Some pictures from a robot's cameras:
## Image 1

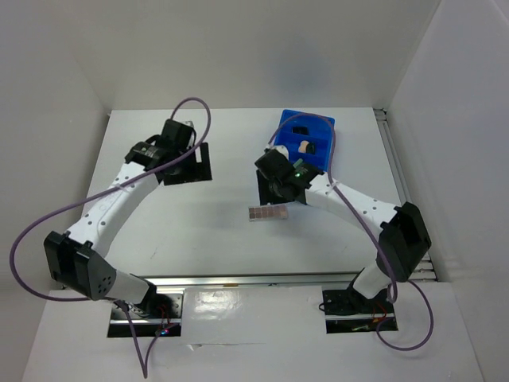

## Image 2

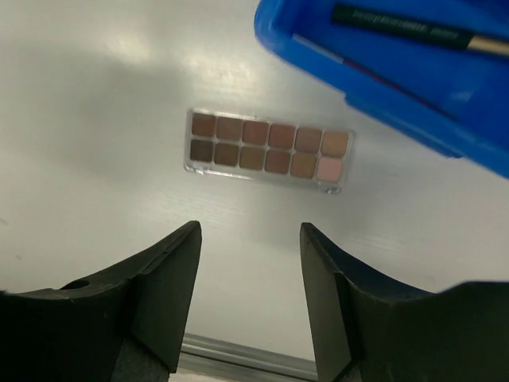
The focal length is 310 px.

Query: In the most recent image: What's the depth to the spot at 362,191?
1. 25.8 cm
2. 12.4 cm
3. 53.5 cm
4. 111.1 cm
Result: 1
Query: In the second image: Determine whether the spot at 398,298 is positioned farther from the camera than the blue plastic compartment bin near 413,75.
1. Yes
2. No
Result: 2
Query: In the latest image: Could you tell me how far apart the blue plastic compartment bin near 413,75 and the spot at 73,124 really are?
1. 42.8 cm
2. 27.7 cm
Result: 2
